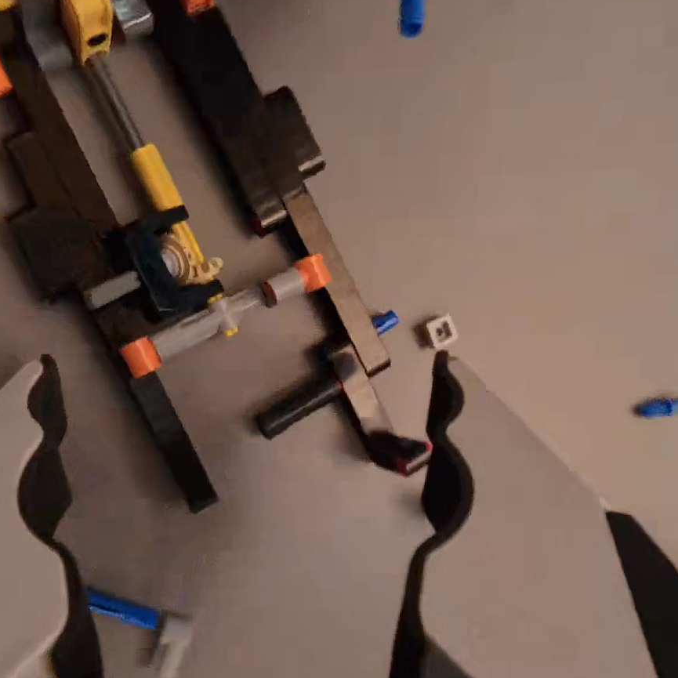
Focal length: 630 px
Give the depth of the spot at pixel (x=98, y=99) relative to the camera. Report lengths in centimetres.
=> approximately 16.2 cm
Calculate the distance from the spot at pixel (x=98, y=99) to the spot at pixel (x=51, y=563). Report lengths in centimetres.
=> approximately 12.9 cm
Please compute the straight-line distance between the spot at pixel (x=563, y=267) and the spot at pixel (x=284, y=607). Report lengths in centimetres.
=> approximately 13.5 cm
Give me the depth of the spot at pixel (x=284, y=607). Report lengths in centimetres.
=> approximately 17.6 cm
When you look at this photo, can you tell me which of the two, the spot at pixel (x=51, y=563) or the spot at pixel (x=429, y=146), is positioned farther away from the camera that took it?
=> the spot at pixel (x=429, y=146)
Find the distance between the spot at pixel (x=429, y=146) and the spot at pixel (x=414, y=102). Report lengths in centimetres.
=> approximately 1.3 cm
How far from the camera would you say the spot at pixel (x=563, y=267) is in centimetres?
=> approximately 21.3 cm
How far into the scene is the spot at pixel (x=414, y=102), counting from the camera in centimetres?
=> approximately 19.6 cm
